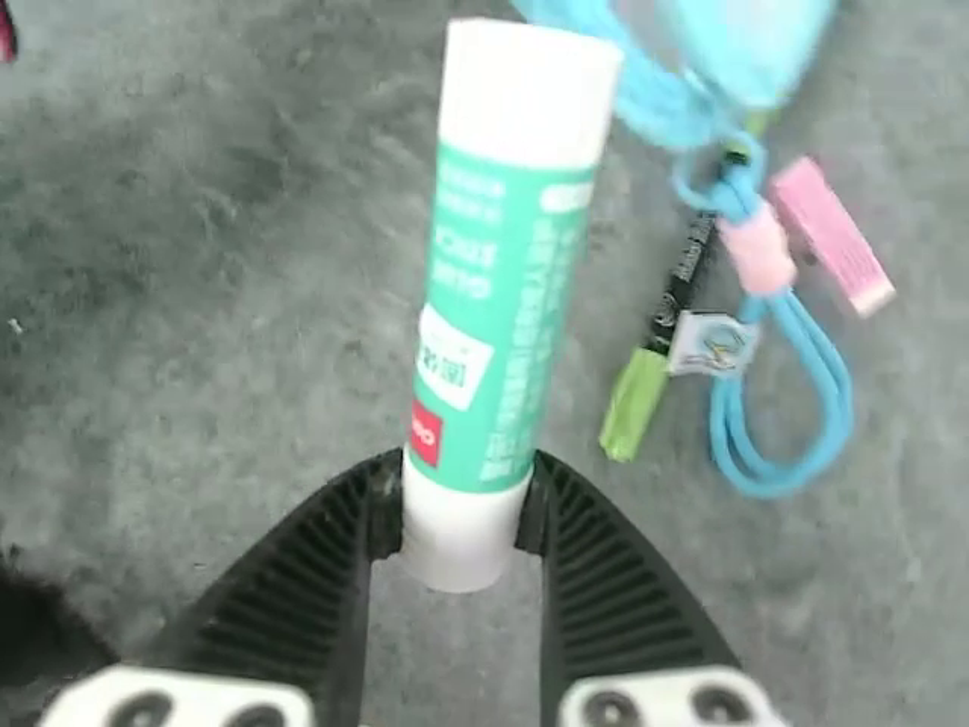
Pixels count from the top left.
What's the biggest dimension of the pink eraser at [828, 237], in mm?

Looks like 60 mm.

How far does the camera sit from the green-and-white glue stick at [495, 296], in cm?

9.3 cm or so.

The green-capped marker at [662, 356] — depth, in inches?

The green-capped marker at [662, 356] sits about 9.6 in away.

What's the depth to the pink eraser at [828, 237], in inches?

It's about 9.8 in away.

